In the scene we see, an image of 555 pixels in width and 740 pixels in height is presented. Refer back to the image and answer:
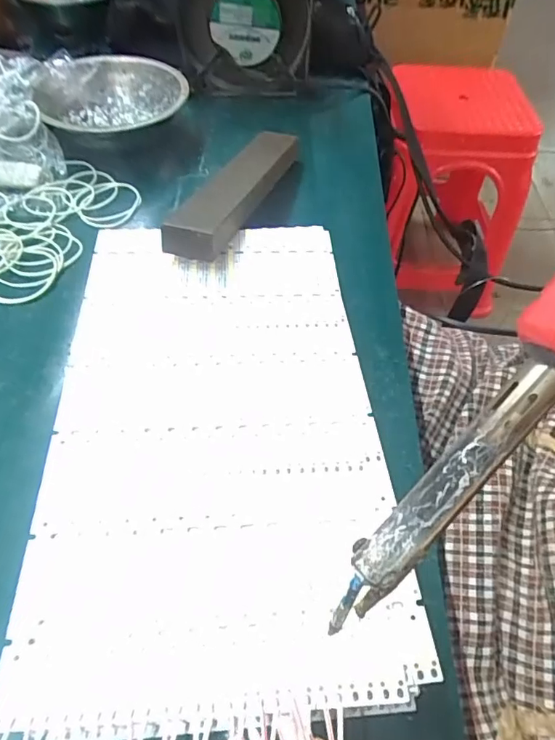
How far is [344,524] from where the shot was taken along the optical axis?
0.212 metres

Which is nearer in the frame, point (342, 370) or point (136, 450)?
point (136, 450)

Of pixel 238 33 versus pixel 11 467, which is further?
pixel 238 33

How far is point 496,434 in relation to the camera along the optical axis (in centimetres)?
14.6

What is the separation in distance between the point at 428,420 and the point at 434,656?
182 mm

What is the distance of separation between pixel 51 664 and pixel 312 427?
13.8 cm

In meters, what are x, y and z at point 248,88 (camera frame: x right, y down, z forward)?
(-0.027, -0.264, 0.468)

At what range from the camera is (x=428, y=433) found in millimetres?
345

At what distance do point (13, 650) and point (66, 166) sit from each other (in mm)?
345

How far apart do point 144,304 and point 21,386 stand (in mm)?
83

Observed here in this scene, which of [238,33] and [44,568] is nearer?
[44,568]

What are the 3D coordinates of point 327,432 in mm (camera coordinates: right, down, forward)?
(24, 29, 237)

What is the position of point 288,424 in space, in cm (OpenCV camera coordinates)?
(0.5, 2.6, 23.9)

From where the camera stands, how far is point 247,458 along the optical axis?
0.227 m

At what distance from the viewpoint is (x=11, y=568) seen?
22.5 centimetres

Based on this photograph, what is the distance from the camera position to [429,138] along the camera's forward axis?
3.091ft

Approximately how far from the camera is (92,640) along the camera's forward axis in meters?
0.182

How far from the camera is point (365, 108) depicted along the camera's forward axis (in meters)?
0.493

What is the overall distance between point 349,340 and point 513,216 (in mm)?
1048

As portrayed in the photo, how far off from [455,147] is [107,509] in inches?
39.11

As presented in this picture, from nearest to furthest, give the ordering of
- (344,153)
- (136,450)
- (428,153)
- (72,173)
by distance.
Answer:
(136,450), (72,173), (344,153), (428,153)

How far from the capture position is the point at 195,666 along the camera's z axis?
17.8 centimetres

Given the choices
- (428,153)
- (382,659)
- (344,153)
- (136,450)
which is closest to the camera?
(382,659)
